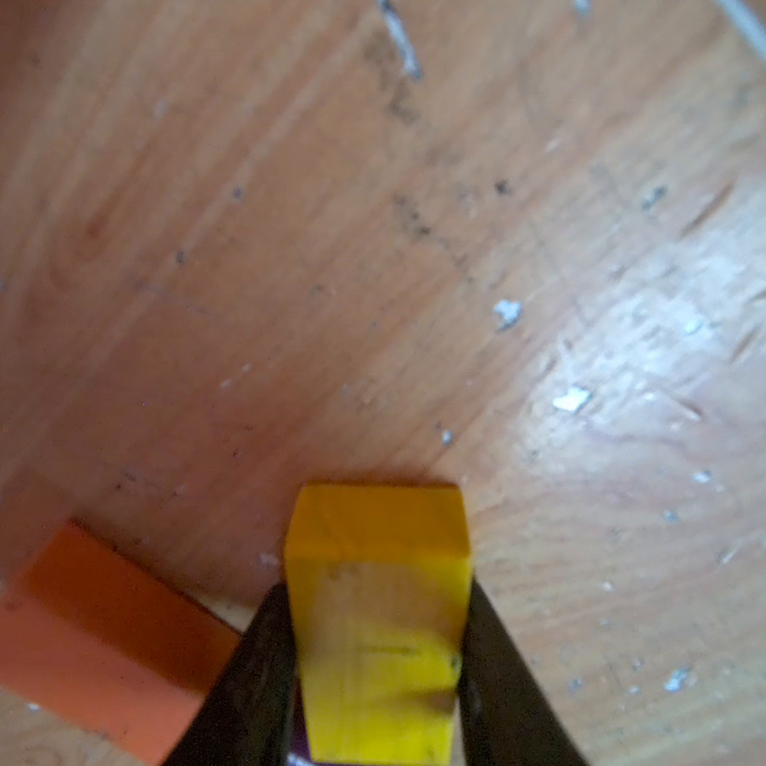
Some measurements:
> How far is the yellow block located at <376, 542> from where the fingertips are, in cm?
3.2 cm
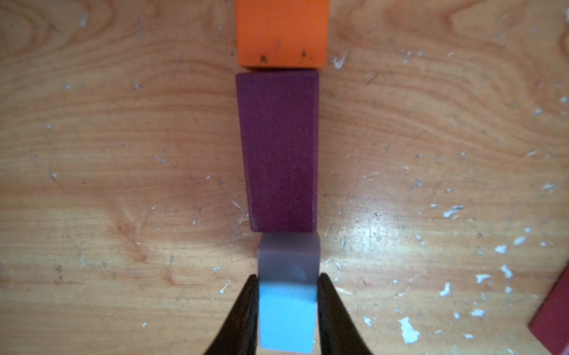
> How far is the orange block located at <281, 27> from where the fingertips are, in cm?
9.9 cm
